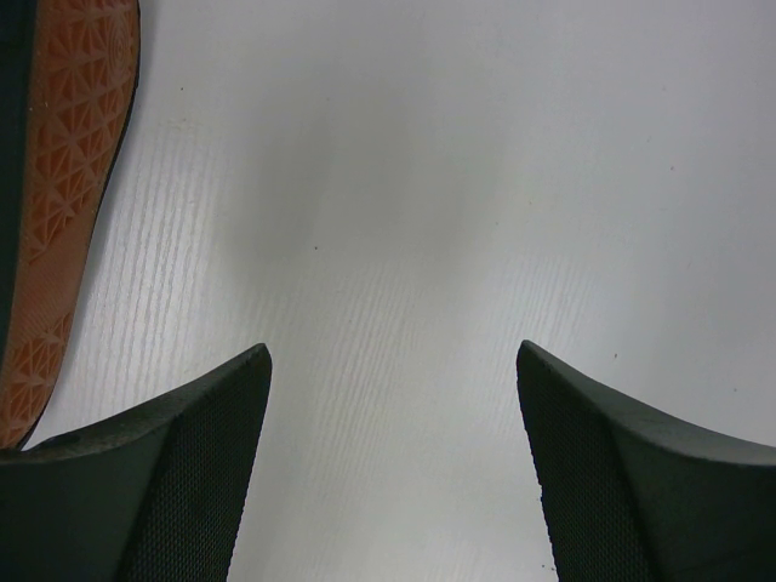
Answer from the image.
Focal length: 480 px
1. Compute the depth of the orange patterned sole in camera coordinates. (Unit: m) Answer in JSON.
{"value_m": 0.165}
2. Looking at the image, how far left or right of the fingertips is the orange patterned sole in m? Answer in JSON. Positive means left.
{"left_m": 0.106}
